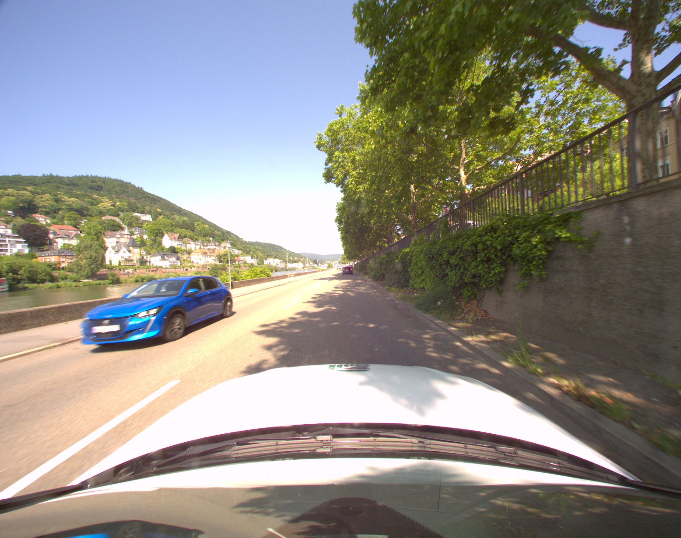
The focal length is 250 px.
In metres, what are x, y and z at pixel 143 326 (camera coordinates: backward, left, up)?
(-6.07, 4.82, -1.38)

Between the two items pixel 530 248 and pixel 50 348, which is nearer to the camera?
pixel 530 248

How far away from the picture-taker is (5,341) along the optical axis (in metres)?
6.16

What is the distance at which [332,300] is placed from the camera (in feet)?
34.9

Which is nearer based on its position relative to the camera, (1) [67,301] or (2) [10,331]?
(2) [10,331]

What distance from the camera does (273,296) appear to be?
12872mm

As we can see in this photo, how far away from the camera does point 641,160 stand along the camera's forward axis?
3.14 metres

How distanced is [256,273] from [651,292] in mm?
31330

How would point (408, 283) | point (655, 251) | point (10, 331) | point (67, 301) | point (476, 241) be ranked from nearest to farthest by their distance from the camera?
point (655, 251)
point (476, 241)
point (10, 331)
point (67, 301)
point (408, 283)

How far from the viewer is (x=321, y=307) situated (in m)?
8.86

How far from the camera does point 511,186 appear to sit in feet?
18.0

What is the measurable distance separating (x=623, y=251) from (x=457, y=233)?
12.3ft

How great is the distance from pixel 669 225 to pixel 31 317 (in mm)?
14238

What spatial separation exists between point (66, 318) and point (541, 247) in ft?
45.5

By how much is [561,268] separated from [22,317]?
1370 centimetres

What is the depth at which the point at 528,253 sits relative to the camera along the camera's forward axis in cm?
451

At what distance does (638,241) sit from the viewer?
3003 mm

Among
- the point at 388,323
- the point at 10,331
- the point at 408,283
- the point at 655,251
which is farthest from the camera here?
the point at 408,283

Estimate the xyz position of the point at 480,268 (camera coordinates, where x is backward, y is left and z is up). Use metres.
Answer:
(-5.80, -3.09, -0.02)

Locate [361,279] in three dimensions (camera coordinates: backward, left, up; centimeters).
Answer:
(-2503, -159, -118)

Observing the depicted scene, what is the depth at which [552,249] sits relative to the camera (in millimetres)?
4258

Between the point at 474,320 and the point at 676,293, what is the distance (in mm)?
3162

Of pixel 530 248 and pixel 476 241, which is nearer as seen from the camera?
pixel 530 248
